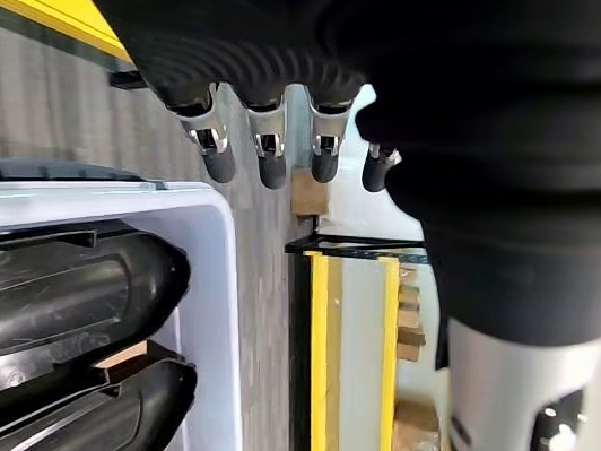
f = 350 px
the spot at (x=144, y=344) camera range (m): 0.34
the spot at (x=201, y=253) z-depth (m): 0.39
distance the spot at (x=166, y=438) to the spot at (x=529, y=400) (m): 0.42
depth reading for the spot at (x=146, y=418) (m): 0.35
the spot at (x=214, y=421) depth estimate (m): 0.42
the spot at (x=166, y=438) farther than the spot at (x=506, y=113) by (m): 0.32
